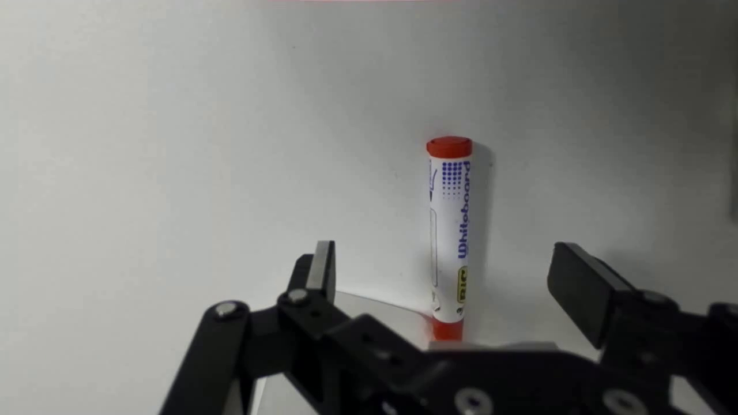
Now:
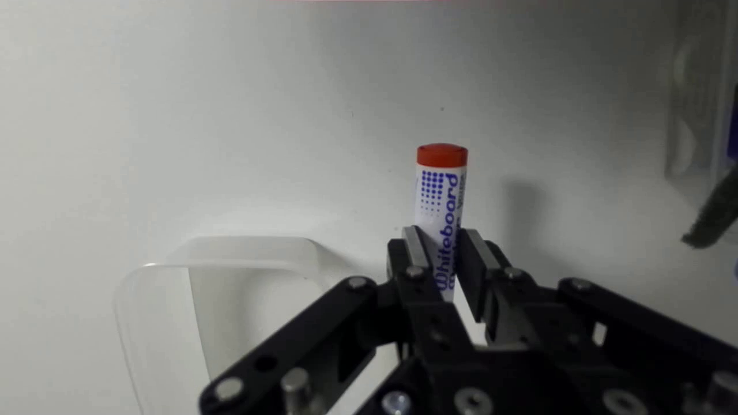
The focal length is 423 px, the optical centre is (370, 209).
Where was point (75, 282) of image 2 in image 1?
[108, 364]
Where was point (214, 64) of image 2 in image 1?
[251, 135]
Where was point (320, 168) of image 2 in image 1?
[363, 232]
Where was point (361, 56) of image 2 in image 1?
[404, 117]
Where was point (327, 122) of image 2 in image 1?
[370, 186]
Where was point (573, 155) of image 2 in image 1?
[629, 202]
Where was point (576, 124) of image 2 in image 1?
[632, 171]
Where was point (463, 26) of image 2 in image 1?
[511, 80]
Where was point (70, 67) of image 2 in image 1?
[101, 149]
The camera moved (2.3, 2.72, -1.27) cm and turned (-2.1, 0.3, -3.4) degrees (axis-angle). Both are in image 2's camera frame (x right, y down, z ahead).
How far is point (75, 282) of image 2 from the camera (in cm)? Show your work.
Same point in image 1: (108, 364)
Lens distortion: small
Corrected for the turn = (108, 364) rotated by (2.1, -0.3, 3.4) degrees = (100, 331)
Parallax in y = 331 − 282 = 49 px
Pixels from centre = 331 − 209 = 122 px
Depth = (focal length × move down − pixels from centre × move ahead) ÷ parallax = (423 × 2.72 − 122 × (-1.27)) ÷ 49 = (1150.56 − (-154.94)) ÷ 49 = 1305.5 ÷ 49 = 26.6 cm
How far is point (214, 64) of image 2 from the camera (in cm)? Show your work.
Same point in image 1: (251, 135)
Lens distortion: small
Corrected for the turn = (251, 135) rotated by (2.1, -0.3, 3.4) degrees = (253, 112)
Parallax in y = 112 − 64 = 48 px
Pixels from centre = 112 − 209 = -97 px
Depth = (focal length × move down − pixels from centre × move ahead) ÷ parallax = (423 × 2.72 − (-97) × (-1.27)) ÷ 48 = (1150.56 − 123.19) ÷ 48 = 1027.37 ÷ 48 = 21.4 cm
